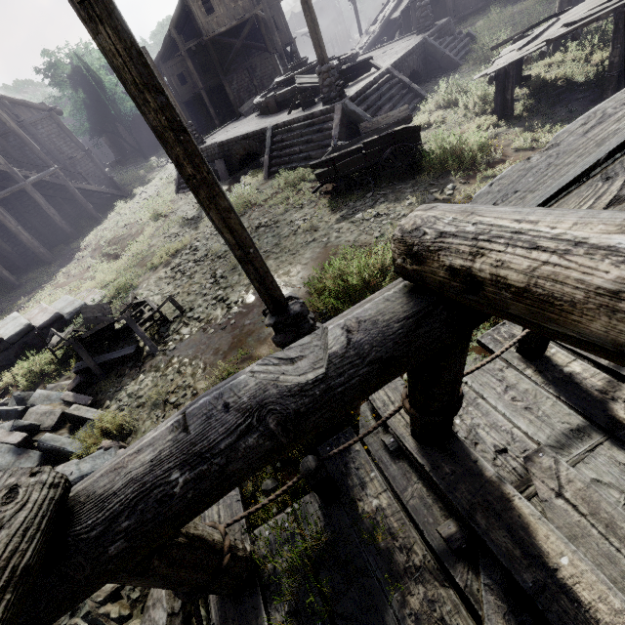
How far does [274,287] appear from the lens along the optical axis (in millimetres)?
4090

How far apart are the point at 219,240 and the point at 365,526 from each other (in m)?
9.59

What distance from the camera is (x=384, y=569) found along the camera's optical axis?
2812mm

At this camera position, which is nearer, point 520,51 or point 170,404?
point 170,404

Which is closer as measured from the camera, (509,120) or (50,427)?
(50,427)

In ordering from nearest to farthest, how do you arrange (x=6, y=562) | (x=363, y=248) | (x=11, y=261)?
(x=6, y=562) → (x=363, y=248) → (x=11, y=261)

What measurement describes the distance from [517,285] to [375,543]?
301cm

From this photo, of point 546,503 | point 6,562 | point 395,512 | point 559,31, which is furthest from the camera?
point 559,31

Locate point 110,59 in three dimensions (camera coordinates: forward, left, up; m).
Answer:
(2.49, 1.60, 2.02)

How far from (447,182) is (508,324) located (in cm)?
511

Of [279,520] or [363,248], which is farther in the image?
[363,248]

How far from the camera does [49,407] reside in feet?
21.7

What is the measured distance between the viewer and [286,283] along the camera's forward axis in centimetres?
716

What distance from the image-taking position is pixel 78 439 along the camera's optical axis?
18.6 ft

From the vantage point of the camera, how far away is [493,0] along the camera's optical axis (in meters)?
24.4

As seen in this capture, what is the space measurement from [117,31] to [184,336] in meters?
5.69

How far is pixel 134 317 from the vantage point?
8.53 m

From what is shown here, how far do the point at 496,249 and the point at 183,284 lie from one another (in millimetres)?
9323

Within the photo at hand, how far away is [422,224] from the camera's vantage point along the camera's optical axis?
4.67ft

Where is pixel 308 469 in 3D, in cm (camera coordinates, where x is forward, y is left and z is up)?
(279, 4, -140)

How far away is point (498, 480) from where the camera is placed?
279cm

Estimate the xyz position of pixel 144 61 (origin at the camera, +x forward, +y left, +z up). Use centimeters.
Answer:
(255, 138, 205)

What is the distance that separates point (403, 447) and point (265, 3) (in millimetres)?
27658
